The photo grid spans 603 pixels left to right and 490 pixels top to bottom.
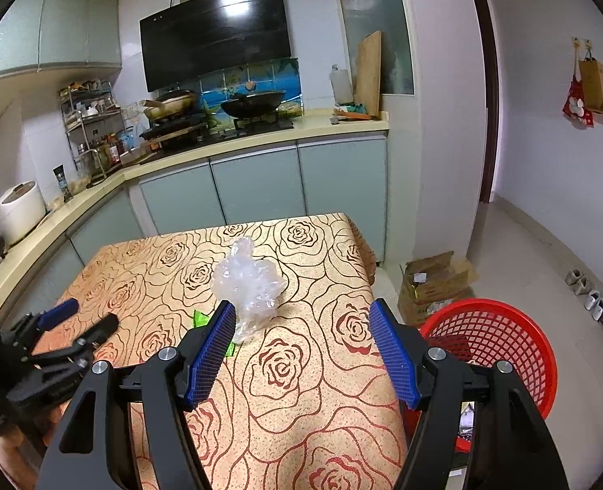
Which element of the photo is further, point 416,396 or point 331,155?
point 331,155

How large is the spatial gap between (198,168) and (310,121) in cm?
56.2

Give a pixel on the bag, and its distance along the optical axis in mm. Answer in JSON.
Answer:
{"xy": [248, 285], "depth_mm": 273}

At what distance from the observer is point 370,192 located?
1.07 metres

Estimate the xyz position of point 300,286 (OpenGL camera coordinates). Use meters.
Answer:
(-0.001, -0.057, -0.339)

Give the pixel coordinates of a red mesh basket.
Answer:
(496, 342)

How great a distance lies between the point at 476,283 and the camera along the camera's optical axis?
1100mm

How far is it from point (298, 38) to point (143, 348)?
1.56m

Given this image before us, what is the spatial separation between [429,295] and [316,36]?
4.838 ft

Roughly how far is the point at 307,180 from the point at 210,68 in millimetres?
875

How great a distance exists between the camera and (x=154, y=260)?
44.4 cm

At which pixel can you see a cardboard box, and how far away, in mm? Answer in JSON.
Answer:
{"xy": [435, 281], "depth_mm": 892}

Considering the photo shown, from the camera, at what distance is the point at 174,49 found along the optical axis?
3.051 feet

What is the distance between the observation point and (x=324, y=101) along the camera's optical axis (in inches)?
51.97

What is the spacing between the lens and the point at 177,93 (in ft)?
3.14

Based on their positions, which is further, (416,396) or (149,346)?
(149,346)

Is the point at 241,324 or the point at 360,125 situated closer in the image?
the point at 241,324

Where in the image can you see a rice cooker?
(18, 215)

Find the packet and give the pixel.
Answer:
(201, 317)

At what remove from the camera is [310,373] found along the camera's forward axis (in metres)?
0.23

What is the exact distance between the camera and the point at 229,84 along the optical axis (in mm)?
1201

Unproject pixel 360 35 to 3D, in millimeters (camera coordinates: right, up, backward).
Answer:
(291, 1040, -896)
